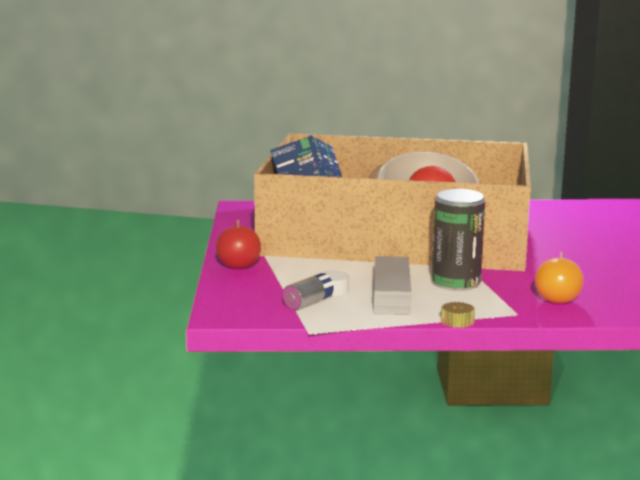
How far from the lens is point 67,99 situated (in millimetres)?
4605

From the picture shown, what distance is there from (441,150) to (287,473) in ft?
3.890

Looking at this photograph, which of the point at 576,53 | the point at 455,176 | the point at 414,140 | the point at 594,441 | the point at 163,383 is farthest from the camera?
the point at 576,53

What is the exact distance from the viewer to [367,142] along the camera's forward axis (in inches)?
68.63

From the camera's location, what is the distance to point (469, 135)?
4.217 m

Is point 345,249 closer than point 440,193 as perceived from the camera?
No

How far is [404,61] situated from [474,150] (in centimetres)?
253.3

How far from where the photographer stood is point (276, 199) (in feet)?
5.012

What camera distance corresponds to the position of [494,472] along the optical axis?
2.648 m

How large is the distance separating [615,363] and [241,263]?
2047 mm

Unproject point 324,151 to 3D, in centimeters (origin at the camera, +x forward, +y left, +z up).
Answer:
(164.0, -0.7, 13.3)

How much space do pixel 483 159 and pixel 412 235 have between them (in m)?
0.275

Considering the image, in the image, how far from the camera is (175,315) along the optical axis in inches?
141.26

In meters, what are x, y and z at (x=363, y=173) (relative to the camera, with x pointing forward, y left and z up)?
(1.760, -0.070, 0.108)

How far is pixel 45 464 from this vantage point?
2676 millimetres

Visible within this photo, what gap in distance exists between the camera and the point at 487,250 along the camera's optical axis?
1.502m

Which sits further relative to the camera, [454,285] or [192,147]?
[192,147]

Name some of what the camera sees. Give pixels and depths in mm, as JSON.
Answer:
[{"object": "can", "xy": [458, 239], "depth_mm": 1401}, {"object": "block", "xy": [392, 285], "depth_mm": 1360}]
